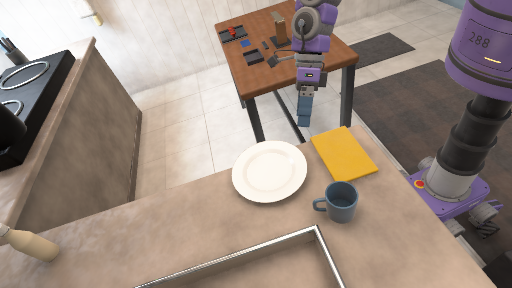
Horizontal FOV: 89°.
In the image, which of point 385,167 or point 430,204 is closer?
point 385,167

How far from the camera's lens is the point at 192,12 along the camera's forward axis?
2.74 m

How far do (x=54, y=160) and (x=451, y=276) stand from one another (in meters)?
1.73

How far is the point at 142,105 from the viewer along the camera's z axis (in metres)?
2.98

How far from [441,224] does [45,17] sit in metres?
3.36

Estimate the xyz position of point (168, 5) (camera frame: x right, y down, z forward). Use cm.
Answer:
(-89.0, -140.9, 264.5)

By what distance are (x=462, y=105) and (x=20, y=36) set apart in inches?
156.29

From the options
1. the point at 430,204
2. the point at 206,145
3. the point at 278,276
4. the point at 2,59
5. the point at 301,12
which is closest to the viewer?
the point at 301,12

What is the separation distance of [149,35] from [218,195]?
2549 mm

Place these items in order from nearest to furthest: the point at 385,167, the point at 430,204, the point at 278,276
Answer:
the point at 278,276 < the point at 385,167 < the point at 430,204

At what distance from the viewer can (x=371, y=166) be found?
0.81 metres

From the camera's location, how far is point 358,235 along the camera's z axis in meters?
0.70

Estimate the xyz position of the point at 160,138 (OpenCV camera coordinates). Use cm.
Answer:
(-92.5, -5.3, 251.8)

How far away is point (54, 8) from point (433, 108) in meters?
3.44

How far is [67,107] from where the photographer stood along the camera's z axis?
63.19 inches

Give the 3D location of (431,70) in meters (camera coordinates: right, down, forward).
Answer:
(1.580, -0.662, 2.340)

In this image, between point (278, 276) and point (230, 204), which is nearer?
point (278, 276)

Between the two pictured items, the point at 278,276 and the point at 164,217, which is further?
the point at 164,217

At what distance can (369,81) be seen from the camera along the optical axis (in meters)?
2.44

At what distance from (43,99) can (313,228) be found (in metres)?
1.66

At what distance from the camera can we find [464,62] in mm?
726

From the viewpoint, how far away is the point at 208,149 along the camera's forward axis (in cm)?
228.1

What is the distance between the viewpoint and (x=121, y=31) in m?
2.70
